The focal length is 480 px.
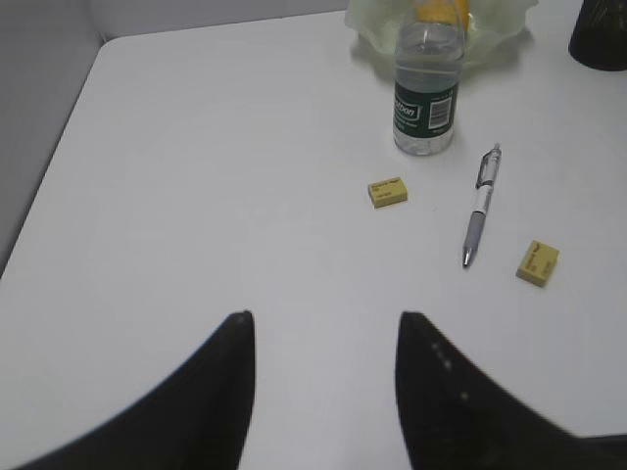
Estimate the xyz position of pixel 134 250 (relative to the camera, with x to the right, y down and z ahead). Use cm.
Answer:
(-16.7, 3.1, 45.0)

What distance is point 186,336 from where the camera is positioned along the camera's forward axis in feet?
1.27

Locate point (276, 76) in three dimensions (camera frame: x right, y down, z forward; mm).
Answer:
(-47, -175, 604)

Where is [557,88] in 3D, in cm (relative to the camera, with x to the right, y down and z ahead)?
(26.5, -13.9, 52.8)

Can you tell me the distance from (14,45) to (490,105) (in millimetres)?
505

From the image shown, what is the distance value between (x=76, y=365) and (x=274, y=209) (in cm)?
21.0

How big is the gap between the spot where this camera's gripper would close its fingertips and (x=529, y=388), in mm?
270

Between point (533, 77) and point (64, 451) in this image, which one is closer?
point (64, 451)

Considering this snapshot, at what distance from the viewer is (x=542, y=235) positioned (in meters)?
0.41

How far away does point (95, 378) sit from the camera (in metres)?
0.37

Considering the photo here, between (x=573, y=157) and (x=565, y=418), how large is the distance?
0.25 meters

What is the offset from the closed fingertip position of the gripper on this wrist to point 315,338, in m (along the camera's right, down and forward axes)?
(-0.001, 0.059, 0.253)

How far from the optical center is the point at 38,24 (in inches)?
21.62

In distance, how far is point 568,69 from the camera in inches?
21.57

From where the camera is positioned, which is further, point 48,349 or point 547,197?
point 547,197

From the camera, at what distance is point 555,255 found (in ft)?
1.26

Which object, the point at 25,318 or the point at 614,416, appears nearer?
the point at 614,416

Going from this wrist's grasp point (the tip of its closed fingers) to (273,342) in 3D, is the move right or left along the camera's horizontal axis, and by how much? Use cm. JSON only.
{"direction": "left", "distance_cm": 3.4}

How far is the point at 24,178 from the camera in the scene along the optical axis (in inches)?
19.66

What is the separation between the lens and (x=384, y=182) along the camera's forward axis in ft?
1.49

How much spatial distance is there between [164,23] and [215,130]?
0.25 metres

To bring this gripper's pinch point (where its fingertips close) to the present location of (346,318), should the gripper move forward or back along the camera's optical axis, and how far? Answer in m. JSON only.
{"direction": "forward", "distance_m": 0.260}

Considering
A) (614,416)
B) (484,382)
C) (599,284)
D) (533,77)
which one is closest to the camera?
(484,382)

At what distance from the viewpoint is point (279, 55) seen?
2.081 feet

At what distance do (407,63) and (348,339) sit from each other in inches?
9.44

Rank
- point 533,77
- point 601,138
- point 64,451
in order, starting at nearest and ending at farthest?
point 64,451
point 601,138
point 533,77

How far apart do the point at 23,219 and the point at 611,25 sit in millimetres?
635
